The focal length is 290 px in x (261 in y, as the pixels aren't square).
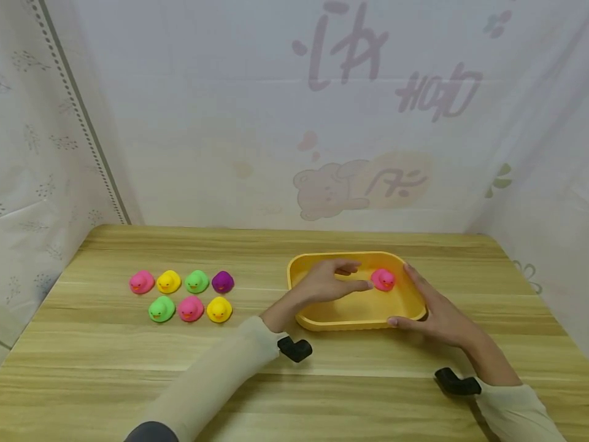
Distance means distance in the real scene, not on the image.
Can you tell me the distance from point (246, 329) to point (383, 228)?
468 millimetres

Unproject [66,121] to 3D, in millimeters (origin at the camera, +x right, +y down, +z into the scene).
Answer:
(-402, -196, 466)

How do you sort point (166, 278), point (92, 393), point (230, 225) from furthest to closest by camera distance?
point (230, 225)
point (166, 278)
point (92, 393)

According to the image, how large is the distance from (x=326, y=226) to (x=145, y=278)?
0.427 metres

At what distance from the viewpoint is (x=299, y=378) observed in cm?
47.5

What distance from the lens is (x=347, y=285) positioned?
48.5 cm

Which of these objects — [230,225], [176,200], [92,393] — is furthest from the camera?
[230,225]

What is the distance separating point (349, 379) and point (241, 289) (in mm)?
262

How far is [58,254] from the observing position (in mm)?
535

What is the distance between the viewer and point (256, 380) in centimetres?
46.6

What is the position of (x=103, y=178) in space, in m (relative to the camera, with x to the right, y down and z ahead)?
(-0.401, -0.098, 0.563)

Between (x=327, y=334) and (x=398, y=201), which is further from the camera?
(x=398, y=201)

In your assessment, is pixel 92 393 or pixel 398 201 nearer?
pixel 92 393

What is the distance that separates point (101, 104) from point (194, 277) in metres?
0.376

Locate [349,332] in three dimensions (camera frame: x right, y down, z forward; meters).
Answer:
(0.100, 0.229, 0.544)

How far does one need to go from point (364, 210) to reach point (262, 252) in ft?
0.864

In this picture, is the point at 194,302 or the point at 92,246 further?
the point at 92,246

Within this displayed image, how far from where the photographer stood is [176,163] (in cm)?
54.2

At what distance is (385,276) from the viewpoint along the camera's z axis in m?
0.605

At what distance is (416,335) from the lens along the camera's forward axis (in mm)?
553

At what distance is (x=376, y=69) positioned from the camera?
0.469 metres

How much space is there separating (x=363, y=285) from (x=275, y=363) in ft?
0.680

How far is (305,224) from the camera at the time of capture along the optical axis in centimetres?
69.9
